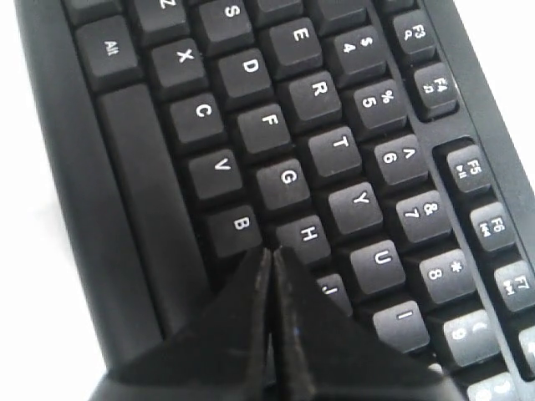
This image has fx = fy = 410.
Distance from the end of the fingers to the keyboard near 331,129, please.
2.2 inches
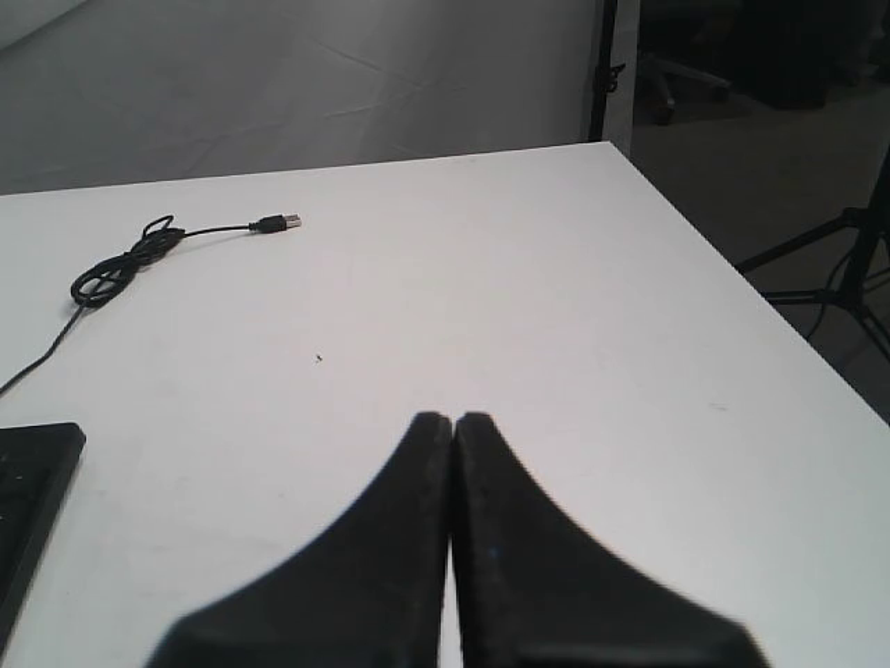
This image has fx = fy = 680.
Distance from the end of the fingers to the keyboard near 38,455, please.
11.7 inches
